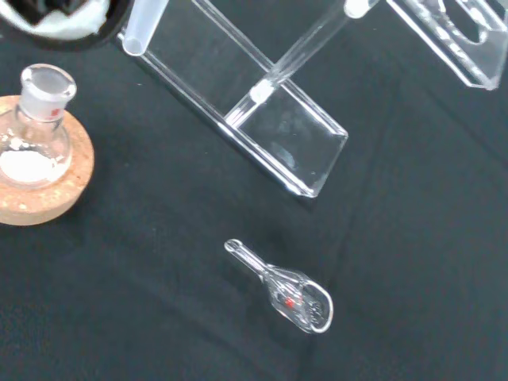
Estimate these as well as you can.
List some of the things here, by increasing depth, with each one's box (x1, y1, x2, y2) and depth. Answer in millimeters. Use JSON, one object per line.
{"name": "translucent plastic tube", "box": [226, 0, 379, 128], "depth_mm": 349}
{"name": "small clear glass flask", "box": [225, 239, 333, 333], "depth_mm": 387}
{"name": "clear acrylic stand", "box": [131, 0, 508, 198], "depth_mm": 450}

